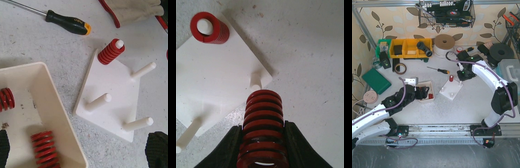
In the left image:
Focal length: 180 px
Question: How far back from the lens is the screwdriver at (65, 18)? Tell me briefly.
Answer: Maybe 363 mm.

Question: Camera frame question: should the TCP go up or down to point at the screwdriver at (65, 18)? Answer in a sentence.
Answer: Shift up, then it points at the screwdriver at (65, 18).

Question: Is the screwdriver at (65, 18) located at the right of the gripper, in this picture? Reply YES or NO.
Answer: NO

